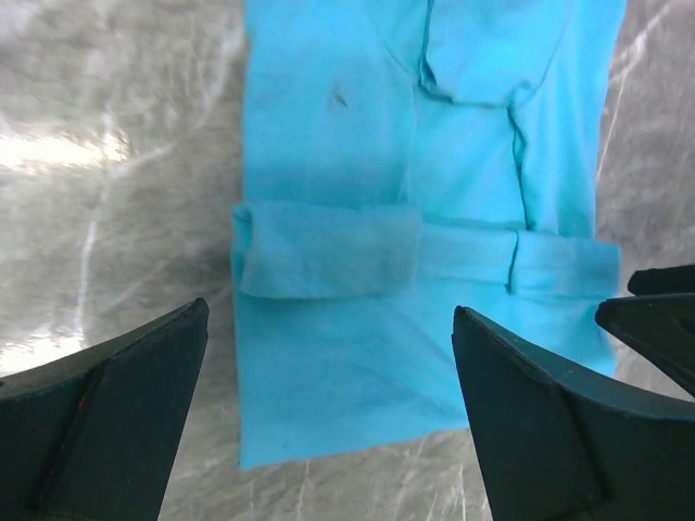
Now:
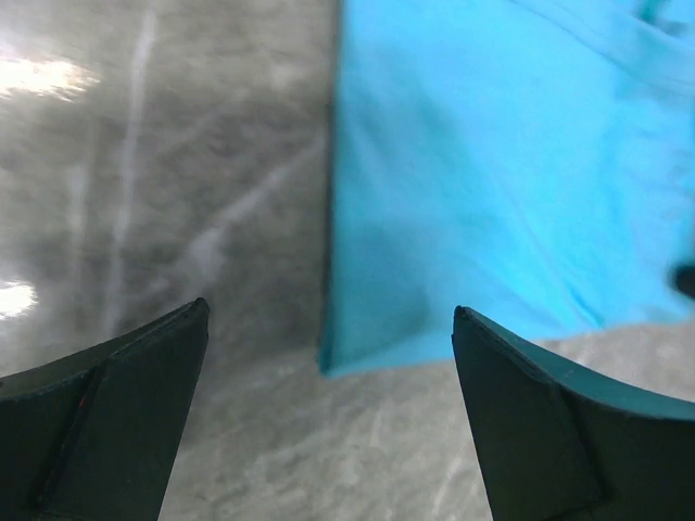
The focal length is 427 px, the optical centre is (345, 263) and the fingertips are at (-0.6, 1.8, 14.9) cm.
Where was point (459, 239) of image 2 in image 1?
[354, 353]
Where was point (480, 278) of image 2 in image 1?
[377, 382]
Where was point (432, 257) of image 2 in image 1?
[330, 366]
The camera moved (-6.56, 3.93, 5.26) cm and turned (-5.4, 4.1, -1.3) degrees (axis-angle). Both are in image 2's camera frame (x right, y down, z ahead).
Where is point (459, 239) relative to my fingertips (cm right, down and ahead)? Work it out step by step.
Same point in image 1: (354, 353)
Lens distortion: small
With the camera's turn undone = (354, 353) rotated by (5.4, -4.1, 1.3) degrees = (322, 312)
Disparity in x = 322 - 459 = -137 px
Pixels from centre = 322 - 345 = -23 px
Depth = (focal length * move right - pixels from centre * move ahead) / disparity = (427 * (-6.56) - (-23) * 5.26) / (-137) = (-2801.12 - (-120.98)) / (-137) = -2680.14 / (-137) = 19.6 cm
Right of the camera = (x - centre x) * depth / focal length = (459 - 345) * 19.6 / 427 = 5.2 cm
Down from the camera = (y - centre y) * depth / focal length = (239 - 263) * 19.6 / 427 = -1.1 cm
Offset = (right, down, depth) - fingertips = (5.2, -1.1, 19.6) - (-0.6, 1.8, 14.9) = (5.8, -2.9, 4.7) cm
Between the fingers? no
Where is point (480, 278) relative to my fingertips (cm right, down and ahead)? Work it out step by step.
Same point in image 1: (377, 382)
Lens distortion: small
With the camera's turn undone = (377, 382) rotated by (5.4, -4.1, 1.3) degrees = (344, 340)
Disparity in x = 344 - 480 = -136 px
Pixels from centre = 344 - 345 = -1 px
Depth = (focal length * move right - pixels from centre * move ahead) / disparity = (427 * (-6.56) - (-1) * 5.26) / (-136) = (-2801.12 - (-5.26)) / (-136) = -2795.86 / (-136) = 20.6 cm
Right of the camera = (x - centre x) * depth / focal length = (480 - 345) * 20.6 / 427 = 6.5 cm
Down from the camera = (y - centre y) * depth / focal length = (278 - 263) * 20.6 / 427 = 0.7 cm
Offset = (right, down, depth) - fingertips = (6.5, 0.7, 20.6) - (-0.6, 1.8, 14.9) = (7.1, -1.1, 5.7) cm
Between the fingers? no
